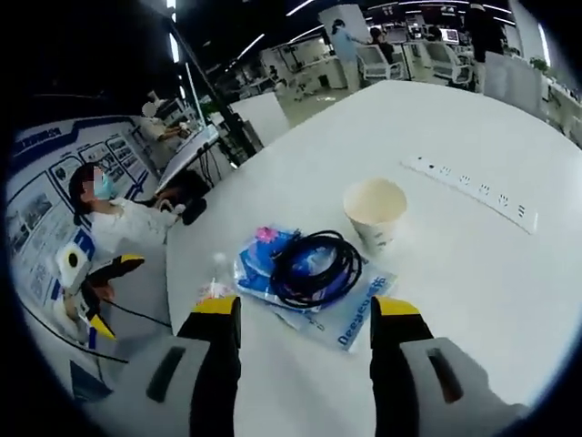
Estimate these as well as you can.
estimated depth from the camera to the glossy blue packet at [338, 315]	197 mm
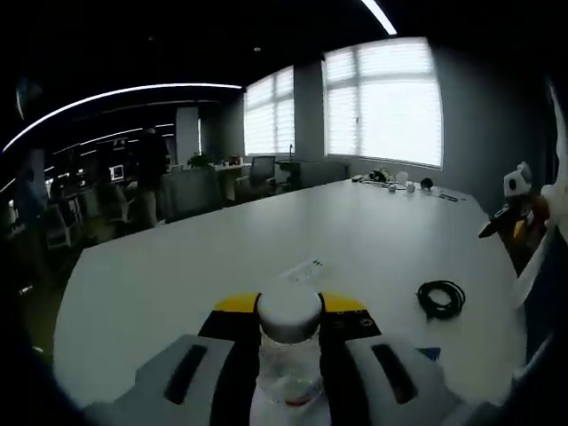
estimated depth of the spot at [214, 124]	5277 mm
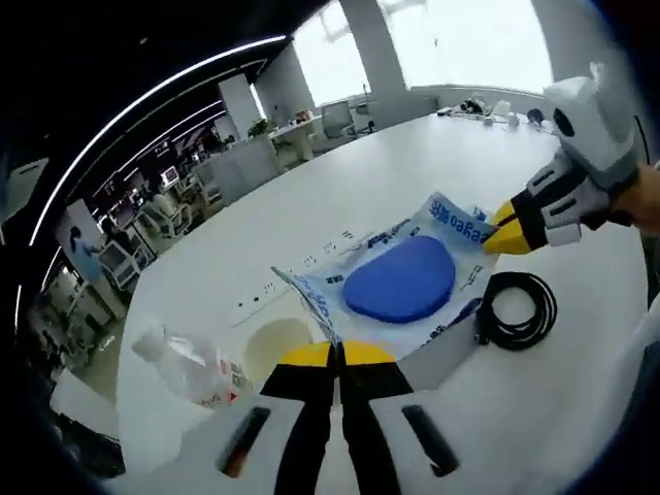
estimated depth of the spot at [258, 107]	4802 mm
